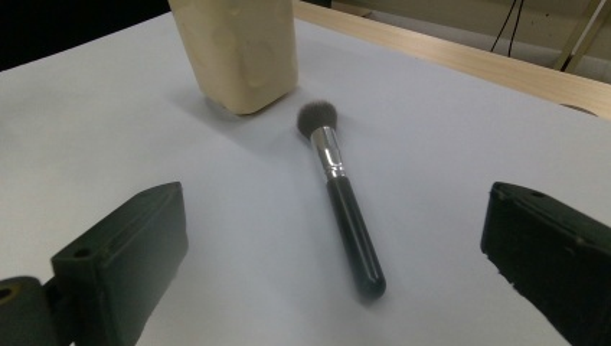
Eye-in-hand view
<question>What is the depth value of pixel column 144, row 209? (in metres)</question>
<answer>Around 0.065 m.</answer>
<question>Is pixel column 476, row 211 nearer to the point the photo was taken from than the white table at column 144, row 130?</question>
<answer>yes</answer>
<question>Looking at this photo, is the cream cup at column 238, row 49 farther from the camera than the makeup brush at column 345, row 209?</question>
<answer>yes</answer>
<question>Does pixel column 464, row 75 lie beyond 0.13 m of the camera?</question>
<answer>yes</answer>
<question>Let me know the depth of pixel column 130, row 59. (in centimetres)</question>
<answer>Roughly 39.7 cm from the viewpoint.</answer>
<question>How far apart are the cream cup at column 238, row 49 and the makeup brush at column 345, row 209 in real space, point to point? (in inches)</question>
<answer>Roughly 5.9 in in a straight line.</answer>
